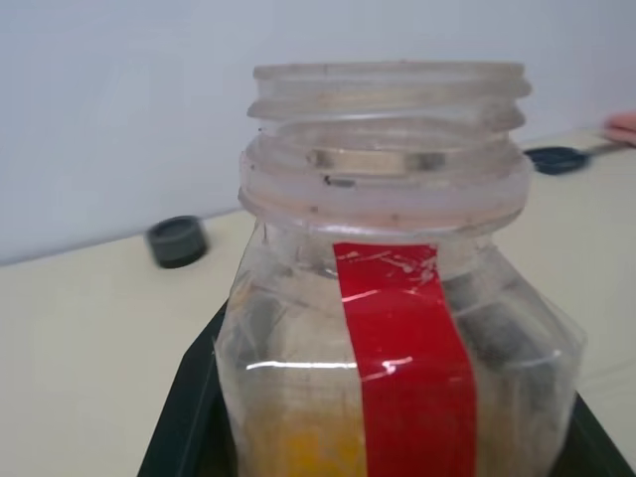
* **the point at <25, 254> depth estimate:** 458 mm.
* **closest to lens, the point at <28, 264> or the point at <201, 393>:** The point at <201, 393>.
* **the point at <189, 236> depth (from camera):** 405 mm.
* **farther target (the point at <164, 260>, the point at <172, 408>):** The point at <164, 260>.
* **the point at <206, 382> range from camera:** 65 mm.
